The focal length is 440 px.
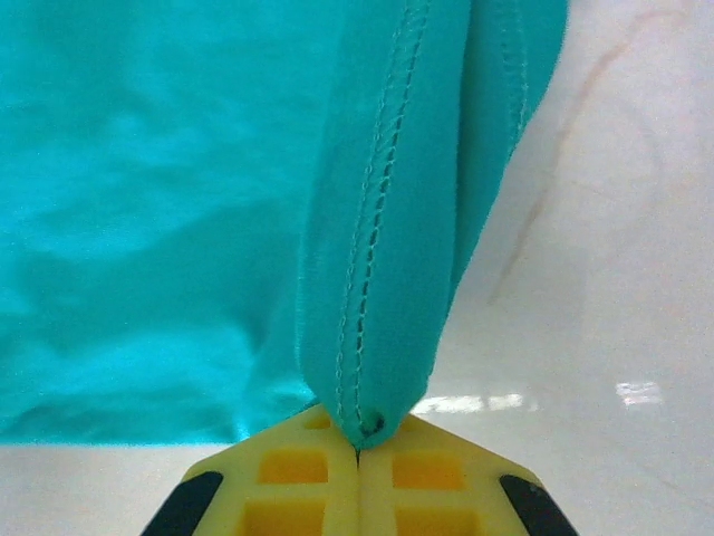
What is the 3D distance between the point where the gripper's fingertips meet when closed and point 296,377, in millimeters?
43

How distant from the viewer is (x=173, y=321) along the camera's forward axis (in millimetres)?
141

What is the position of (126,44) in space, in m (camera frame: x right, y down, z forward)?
(-0.068, -0.066, 0.129)

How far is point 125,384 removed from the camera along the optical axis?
0.502ft

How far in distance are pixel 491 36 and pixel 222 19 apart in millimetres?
75

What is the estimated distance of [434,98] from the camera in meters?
0.074

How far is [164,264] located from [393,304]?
99 millimetres

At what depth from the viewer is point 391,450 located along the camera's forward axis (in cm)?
7.1

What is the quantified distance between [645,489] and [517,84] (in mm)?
112

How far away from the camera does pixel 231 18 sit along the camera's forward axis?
0.390 feet

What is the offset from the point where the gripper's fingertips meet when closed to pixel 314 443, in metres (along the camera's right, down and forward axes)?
(-0.008, -0.005, -0.022)

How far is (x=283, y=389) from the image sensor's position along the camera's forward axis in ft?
0.441

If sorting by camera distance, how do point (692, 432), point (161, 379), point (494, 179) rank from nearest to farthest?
point (494, 179)
point (692, 432)
point (161, 379)

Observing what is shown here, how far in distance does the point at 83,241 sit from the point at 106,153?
1.29 inches

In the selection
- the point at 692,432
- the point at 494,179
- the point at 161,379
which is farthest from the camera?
the point at 161,379

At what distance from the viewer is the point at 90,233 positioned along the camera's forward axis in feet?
0.487

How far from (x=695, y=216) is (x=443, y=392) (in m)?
0.077

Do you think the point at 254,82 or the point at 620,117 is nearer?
the point at 620,117

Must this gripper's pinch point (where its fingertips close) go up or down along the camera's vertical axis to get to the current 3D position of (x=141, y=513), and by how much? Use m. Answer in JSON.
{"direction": "down", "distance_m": 0.066}

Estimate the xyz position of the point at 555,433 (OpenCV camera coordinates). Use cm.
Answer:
(5.6, 4.6, 12.2)

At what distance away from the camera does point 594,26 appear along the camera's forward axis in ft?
0.324

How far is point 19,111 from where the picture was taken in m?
0.143

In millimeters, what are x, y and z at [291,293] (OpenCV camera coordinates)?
(-19, 7, 130)

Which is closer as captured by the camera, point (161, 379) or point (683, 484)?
point (683, 484)

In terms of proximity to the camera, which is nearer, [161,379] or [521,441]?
[521,441]

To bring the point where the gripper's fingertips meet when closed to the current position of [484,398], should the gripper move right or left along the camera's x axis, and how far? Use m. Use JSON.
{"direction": "right", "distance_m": 0.036}

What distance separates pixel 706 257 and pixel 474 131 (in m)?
0.066
